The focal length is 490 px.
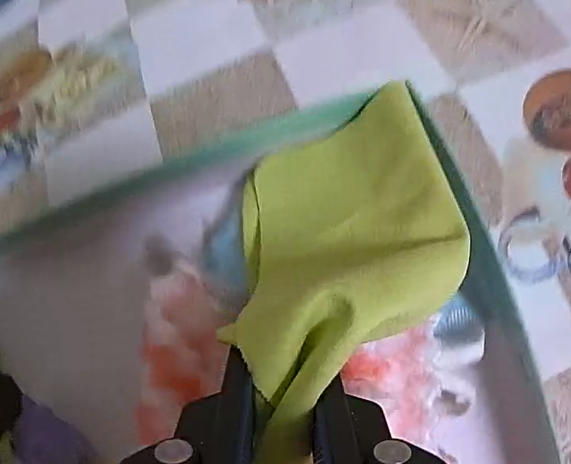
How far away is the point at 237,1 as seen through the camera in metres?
0.233

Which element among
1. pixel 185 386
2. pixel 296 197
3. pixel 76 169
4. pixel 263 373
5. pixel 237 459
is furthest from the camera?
pixel 76 169

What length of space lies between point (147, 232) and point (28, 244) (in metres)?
0.060

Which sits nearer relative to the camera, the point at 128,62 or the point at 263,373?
the point at 263,373

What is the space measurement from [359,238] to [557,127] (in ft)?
0.347

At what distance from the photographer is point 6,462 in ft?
0.460

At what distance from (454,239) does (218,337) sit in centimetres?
7.5

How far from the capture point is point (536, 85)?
0.184 m

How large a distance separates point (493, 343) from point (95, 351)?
0.518ft

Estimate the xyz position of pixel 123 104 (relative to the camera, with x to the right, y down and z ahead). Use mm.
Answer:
(-83, -65, 231)

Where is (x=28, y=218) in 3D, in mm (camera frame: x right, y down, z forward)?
(-133, -7, 226)

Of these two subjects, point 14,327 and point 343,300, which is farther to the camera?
point 14,327

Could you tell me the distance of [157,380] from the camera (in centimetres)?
14.8

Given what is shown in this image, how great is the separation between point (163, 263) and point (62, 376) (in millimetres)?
71

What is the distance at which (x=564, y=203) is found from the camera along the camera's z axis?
0.550 feet

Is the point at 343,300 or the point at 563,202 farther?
the point at 563,202

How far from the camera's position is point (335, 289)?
113 millimetres

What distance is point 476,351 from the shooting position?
0.503 ft

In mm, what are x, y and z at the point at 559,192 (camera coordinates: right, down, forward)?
(109, -16, 169)

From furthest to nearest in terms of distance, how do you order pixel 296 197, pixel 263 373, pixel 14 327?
pixel 14 327, pixel 296 197, pixel 263 373

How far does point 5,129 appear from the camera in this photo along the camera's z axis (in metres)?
0.250

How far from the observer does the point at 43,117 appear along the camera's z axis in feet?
0.799

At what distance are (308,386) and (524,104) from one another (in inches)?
6.02
